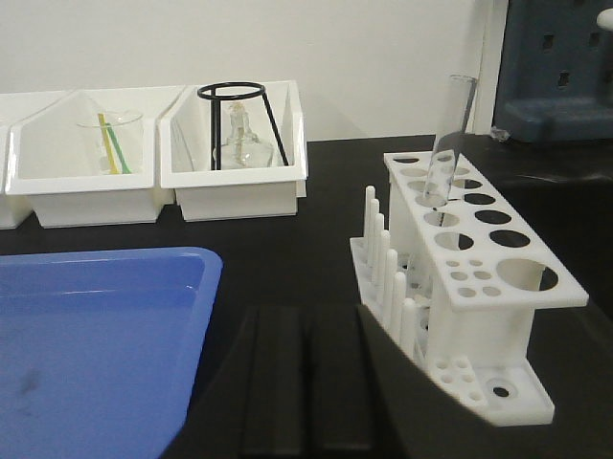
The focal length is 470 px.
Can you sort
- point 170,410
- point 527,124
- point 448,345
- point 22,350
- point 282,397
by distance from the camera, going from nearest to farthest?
point 282,397 → point 170,410 → point 448,345 → point 22,350 → point 527,124

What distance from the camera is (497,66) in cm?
73.0

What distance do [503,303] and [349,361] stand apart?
0.173m

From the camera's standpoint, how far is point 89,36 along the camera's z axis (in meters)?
0.697

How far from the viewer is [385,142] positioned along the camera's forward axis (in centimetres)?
76.2

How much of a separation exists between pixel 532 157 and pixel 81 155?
62.2 centimetres

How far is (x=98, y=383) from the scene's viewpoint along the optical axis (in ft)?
1.075

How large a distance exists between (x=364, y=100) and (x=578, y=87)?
328 millimetres

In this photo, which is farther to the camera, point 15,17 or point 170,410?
point 15,17

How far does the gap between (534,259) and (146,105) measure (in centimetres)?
57.7

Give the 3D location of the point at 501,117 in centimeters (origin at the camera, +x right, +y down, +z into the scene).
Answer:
(30.1, -15.3, 73.7)

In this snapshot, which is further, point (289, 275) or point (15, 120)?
point (15, 120)

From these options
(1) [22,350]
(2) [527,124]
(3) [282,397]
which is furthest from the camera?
(2) [527,124]

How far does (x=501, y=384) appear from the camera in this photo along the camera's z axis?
0.985ft

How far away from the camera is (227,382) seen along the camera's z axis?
0.084 m

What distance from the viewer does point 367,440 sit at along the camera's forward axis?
0.074m

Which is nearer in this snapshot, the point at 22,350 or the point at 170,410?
the point at 170,410

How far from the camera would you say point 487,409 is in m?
0.283

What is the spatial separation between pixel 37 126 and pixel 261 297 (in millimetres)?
351

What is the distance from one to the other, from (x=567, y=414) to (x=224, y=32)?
0.637 meters

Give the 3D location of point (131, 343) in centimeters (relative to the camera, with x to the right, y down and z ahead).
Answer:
(-13.4, 9.8, 36.1)

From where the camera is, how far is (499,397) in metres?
0.293

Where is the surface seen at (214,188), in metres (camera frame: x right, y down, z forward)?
(-0.102, -0.029, 0.513)
